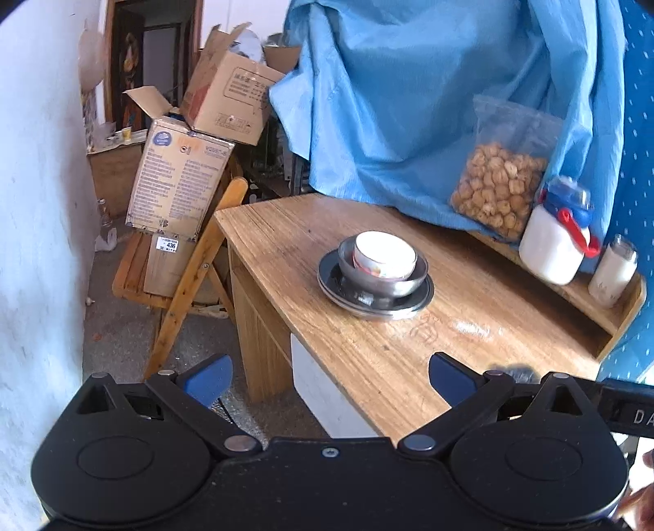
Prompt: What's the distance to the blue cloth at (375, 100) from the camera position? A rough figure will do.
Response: Depth: 592 millimeters.

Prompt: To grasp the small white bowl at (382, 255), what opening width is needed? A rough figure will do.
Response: That'd be about 82 millimeters.

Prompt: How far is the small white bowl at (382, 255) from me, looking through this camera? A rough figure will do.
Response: Around 383 millimeters.

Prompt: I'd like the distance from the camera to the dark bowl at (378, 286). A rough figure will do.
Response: Around 369 millimeters.

